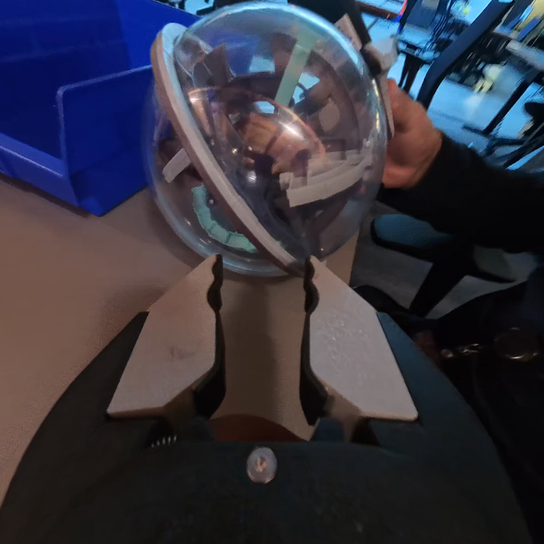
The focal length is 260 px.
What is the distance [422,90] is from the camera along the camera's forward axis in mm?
1868

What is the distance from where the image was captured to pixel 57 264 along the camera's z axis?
19.3 cm

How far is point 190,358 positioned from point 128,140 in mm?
218

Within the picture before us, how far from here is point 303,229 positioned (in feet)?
0.451

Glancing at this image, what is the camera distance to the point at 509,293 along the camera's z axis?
28.4 centimetres

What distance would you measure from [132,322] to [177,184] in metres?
0.090

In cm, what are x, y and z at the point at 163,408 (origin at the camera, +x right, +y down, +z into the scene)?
(-2.6, 3.3, 6.1)

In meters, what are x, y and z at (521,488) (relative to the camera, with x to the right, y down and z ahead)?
(0.177, 0.154, 0.187)

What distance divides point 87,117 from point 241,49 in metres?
0.115

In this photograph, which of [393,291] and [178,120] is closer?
[178,120]

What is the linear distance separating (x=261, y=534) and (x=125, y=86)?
251mm

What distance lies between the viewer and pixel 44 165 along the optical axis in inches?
7.27

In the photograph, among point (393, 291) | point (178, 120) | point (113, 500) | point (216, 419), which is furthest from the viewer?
point (393, 291)

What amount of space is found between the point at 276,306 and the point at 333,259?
8.4cm

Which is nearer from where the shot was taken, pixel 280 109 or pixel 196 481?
pixel 196 481

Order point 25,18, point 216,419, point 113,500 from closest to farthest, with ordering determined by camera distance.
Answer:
point 113,500 < point 216,419 < point 25,18

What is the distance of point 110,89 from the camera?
0.588 ft

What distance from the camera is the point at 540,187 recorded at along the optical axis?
0.313 metres

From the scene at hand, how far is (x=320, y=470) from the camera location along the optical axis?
0.157 feet

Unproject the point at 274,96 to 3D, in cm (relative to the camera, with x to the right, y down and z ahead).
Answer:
(0.1, -8.4, 13.1)

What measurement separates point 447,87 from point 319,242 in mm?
6386

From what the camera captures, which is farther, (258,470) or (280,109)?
(280,109)

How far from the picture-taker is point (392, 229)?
434 mm
